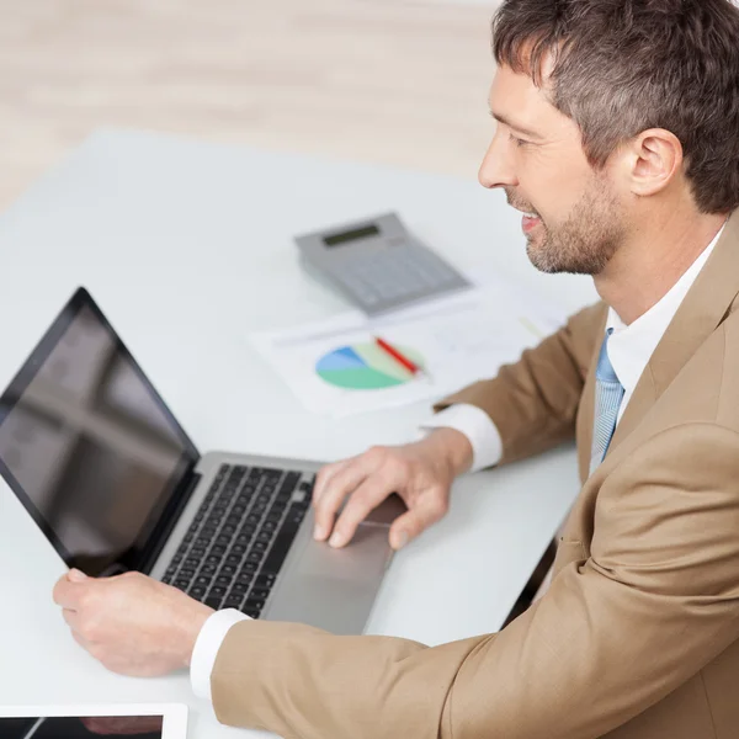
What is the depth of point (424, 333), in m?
2.581
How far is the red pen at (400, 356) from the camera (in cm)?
254.0
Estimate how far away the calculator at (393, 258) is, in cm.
270.4
